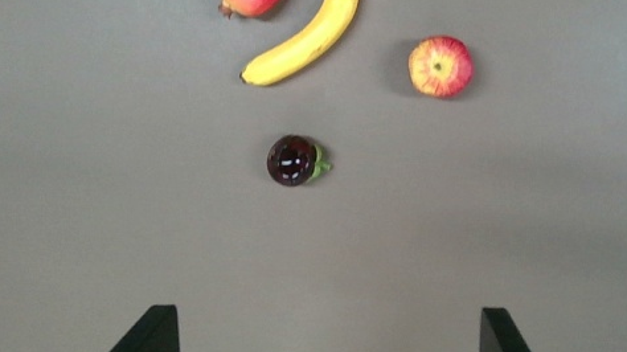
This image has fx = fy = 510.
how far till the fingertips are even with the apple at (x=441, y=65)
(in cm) 40.3 centimeters.
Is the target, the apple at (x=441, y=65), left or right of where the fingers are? Right.
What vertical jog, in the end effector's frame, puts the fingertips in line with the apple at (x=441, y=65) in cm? Up: 10.9 centimeters.
